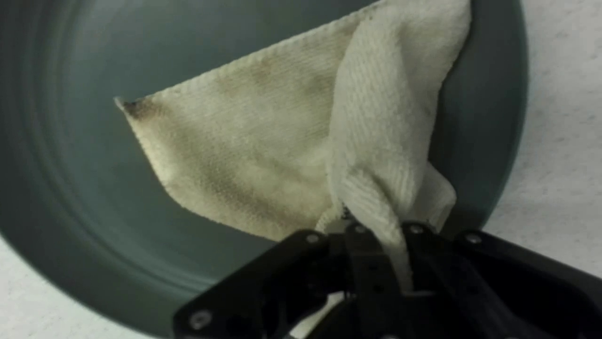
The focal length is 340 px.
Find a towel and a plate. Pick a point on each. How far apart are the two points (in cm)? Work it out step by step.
Towel: at (253, 141), depth ≈ 19.0 cm
Plate: at (89, 156), depth ≈ 19.1 cm
Offset across the image ≈ 9.1 cm
Depth offset = 19.1 − 19.0 = 0.1 cm
Total distance = √(offset across the image² + depth offset²) = √(9.1² + 0.1²) = 9.1 cm
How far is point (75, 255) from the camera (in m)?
0.201
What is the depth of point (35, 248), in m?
0.190
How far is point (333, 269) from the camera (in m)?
0.122
